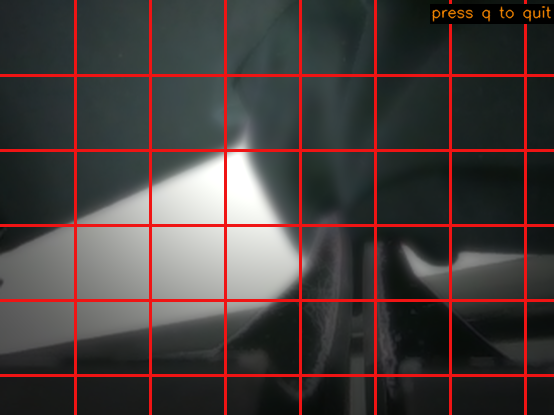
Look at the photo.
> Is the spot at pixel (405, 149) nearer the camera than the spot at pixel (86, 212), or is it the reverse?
The spot at pixel (405, 149).
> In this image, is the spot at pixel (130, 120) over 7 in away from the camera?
Yep.
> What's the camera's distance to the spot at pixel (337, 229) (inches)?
About 5.3 in.
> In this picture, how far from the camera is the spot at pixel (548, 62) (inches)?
About 5.5 in.
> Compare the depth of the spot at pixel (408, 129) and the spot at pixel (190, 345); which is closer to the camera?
The spot at pixel (408, 129).
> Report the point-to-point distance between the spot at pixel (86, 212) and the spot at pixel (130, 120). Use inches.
About 4.3 in.
